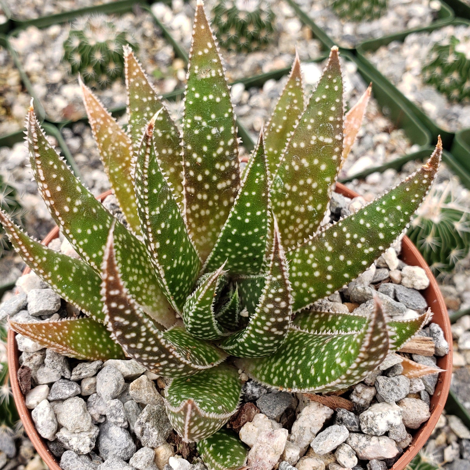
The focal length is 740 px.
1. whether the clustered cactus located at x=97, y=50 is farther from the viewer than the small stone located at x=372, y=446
Yes.
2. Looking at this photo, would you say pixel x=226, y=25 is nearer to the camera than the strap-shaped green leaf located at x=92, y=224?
No.
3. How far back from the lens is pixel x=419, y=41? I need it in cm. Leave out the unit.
33
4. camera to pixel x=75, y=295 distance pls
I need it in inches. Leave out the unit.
7
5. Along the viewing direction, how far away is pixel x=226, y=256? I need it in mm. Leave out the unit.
186
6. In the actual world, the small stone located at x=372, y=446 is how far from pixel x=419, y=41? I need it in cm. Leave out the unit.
21
